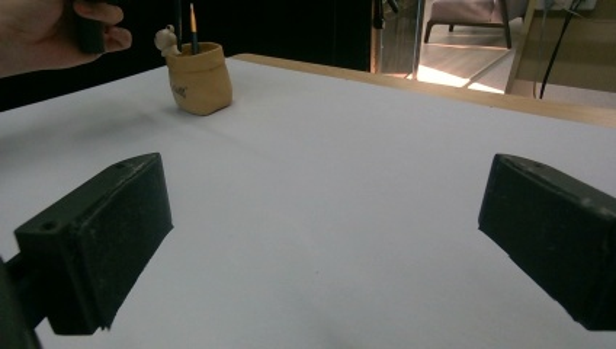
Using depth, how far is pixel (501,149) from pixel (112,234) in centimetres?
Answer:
Straight line: 30.0 centimetres.
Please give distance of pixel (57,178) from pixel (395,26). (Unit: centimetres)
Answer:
They're about 175.9 centimetres apart.
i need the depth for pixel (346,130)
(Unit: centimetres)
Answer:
It's about 33.8 centimetres away.
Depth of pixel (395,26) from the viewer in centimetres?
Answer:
It's about 170.1 centimetres away.
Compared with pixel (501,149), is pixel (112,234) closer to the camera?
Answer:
Yep.
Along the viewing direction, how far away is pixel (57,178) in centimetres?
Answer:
31.5 centimetres, roughly.
